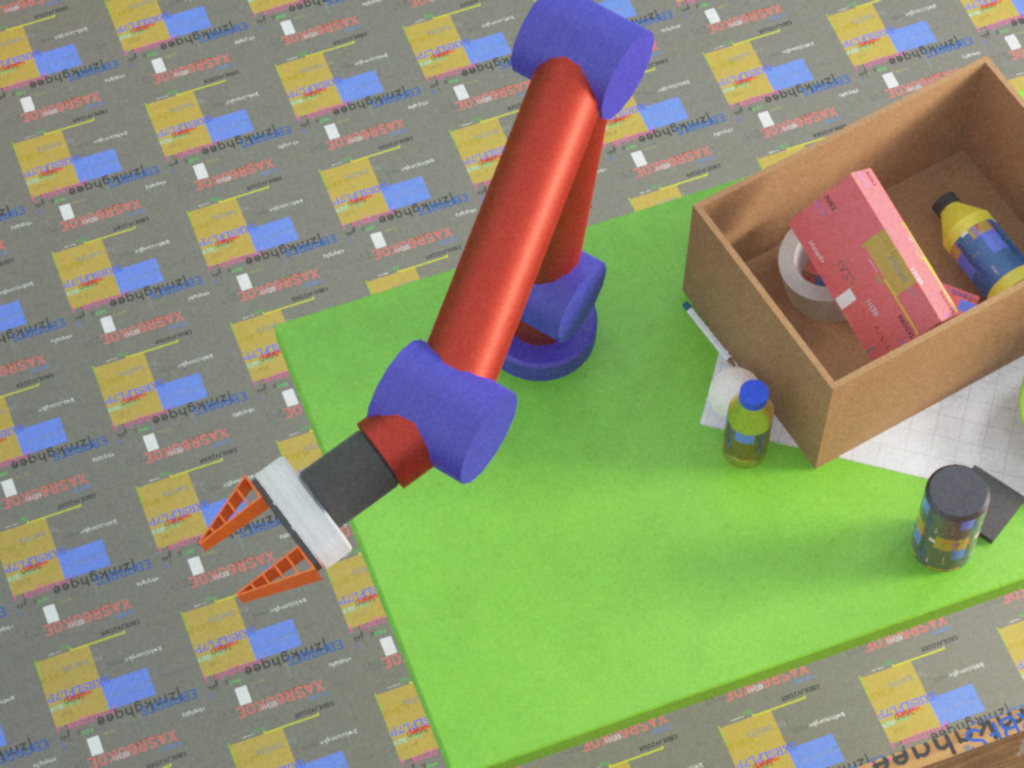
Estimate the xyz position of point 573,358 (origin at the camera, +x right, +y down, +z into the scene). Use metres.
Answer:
(0.066, -0.027, 3.097)

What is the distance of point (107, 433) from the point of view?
12.833 feet

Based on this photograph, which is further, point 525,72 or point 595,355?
point 595,355

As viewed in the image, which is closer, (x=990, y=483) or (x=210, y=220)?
(x=990, y=483)

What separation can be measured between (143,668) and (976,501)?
1278 millimetres

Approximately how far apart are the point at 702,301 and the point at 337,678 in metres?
0.875

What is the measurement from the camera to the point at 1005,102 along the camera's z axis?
3.130 meters

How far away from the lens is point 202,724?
12.145 feet

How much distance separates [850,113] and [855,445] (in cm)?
121.0

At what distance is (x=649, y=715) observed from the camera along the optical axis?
9.654 feet

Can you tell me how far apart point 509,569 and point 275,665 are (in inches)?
32.14

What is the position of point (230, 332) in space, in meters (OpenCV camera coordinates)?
(-0.389, -0.071, 3.993)

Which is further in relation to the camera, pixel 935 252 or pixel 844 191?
pixel 935 252

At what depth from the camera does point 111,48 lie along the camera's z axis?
13.884 ft

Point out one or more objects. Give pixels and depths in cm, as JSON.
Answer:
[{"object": "pencil", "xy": [708, 333], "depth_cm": 314.3}, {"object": "bottle", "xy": [748, 426], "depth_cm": 299.2}]

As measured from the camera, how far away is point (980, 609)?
379.8 centimetres

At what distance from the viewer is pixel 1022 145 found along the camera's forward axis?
3141 mm

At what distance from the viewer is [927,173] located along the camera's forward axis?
325.7cm
